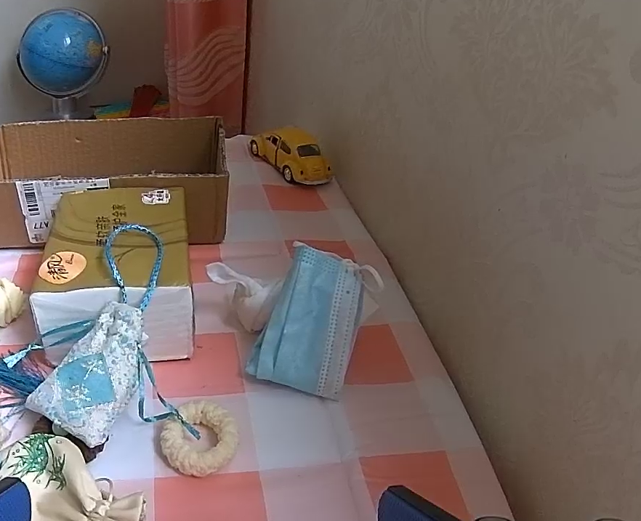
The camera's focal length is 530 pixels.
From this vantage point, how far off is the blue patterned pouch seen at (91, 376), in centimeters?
25.7
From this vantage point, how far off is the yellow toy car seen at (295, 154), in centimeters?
55.9
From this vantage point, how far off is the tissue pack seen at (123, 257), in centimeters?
31.1
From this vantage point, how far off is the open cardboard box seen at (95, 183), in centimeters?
38.7
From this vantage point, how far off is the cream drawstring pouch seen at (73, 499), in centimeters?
20.8
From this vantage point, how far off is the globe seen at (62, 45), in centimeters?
104.4
